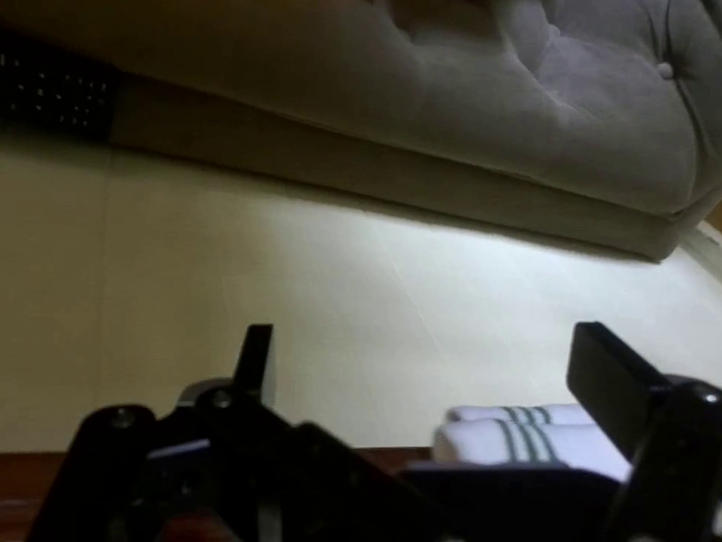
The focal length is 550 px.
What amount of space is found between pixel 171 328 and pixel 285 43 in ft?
0.814

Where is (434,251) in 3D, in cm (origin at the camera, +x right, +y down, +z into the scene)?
(7.2, -2.0, 55.7)

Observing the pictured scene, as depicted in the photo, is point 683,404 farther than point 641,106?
No

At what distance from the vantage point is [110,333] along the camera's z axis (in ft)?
1.027

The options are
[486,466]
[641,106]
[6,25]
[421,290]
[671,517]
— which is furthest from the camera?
[641,106]

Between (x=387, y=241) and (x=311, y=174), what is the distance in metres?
0.098

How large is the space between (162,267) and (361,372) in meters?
0.156

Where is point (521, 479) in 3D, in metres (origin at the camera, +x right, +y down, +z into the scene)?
(0.027, 0.035, 0.095)

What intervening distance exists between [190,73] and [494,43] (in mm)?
322

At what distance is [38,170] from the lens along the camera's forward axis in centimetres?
39.6

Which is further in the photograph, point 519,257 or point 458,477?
point 519,257

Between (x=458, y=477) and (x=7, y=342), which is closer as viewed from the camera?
(x=458, y=477)

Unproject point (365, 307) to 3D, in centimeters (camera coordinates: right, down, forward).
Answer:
(0.3, 2.9, 43.8)

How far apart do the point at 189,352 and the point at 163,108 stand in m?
0.225

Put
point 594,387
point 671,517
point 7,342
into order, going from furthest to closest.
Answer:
1. point 7,342
2. point 594,387
3. point 671,517

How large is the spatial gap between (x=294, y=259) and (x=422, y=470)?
35.8 centimetres

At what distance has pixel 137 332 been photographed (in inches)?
12.67

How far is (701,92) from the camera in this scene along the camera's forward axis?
0.640 meters

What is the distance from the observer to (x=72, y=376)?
28.1cm

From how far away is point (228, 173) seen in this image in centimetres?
50.5

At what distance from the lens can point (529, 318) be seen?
530 millimetres

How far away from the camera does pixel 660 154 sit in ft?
2.070

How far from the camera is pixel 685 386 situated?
0.127 m
